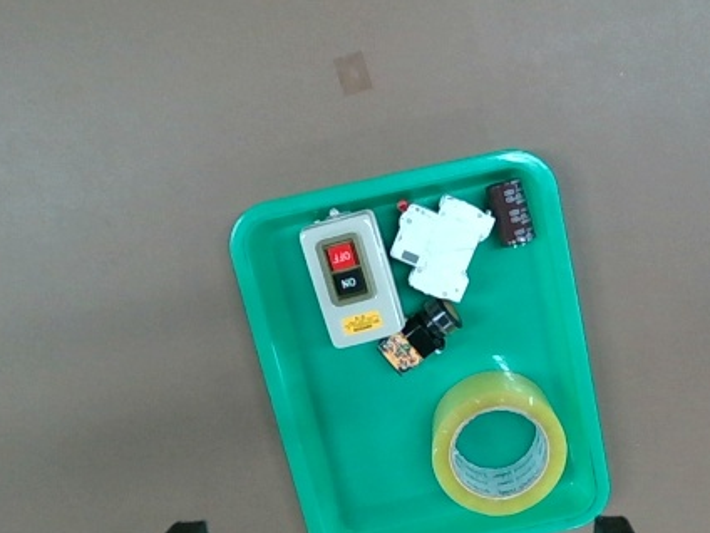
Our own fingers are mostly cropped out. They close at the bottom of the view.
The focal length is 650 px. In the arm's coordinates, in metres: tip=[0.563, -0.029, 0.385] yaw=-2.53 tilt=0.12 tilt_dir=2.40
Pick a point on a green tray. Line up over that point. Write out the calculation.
Green tray: pixel (352, 419)
Spot straight below the gripper: (420, 273)
Error right in the image ≈ -0.065 m
Error up in the image ≈ -0.134 m
Image right, in the arm's axes = (cos(yaw), sin(yaw)) = (cos(-2.53), sin(-2.53)) = (-0.819, -0.574)
Image up, in the arm's axes = (-sin(yaw), cos(yaw)) = (0.574, -0.819)
Move = error right · image right + error up · image up = -0.065 · (-0.819, -0.574) + (-0.134) · (0.574, -0.819) = (-0.024, 0.147) m
Goal = tip + move = (0.563, -0.029) + (-0.024, 0.147) = (0.539, 0.118) m
Distance to move = √((-0.024)² + 0.147²) = 0.149 m
Lined up before moving (within 0.02 m)? 0.149 ≥ 0.02, so no
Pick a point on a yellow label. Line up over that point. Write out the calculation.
Yellow label: pixel (367, 320)
Spot straight below the gripper: (420, 273)
Error right in the image ≈ -0.042 m
Error up in the image ≈ -0.033 m
Image right, in the arm's axes = (cos(yaw), sin(yaw)) = (cos(-2.53), sin(-2.53)) = (-0.819, -0.574)
Image up, in the arm's axes = (-sin(yaw), cos(yaw)) = (0.574, -0.819)
Move = error right · image right + error up · image up = -0.042 · (-0.819, -0.574) + (-0.033) · (0.574, -0.819) = (0.015, 0.051) m
Goal = tip + move = (0.563, -0.029) + (0.015, 0.051) = (0.578, 0.022) m
Distance to move = √(0.015² + 0.051²) = 0.053 m
Lined up before moving (within 0.02 m)? 0.053 ≥ 0.02, so no
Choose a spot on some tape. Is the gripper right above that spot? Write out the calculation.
Tape: pixel (509, 488)
Spot straight below the gripper: (420, 273)
Error right in the image ≈ 0.069 m
Error up in the image ≈ -0.187 m
Image right, in the arm's axes = (cos(yaw), sin(yaw)) = (cos(-2.53), sin(-2.53)) = (-0.819, -0.574)
Image up, in the arm's axes = (-sin(yaw), cos(yaw)) = (0.574, -0.819)
Move = error right · image right + error up · image up = 0.069 · (-0.819, -0.574) + (-0.187) · (0.574, -0.819) = (-0.164, 0.114) m
Goal = tip + move = (0.563, -0.029) + (-0.164, 0.114) = (0.399, 0.085) m
Distance to move = √((-0.164)² + 0.114²) = 0.200 m
Lined up (within 0.02 m)? 0.200 ≥ 0.02, so no
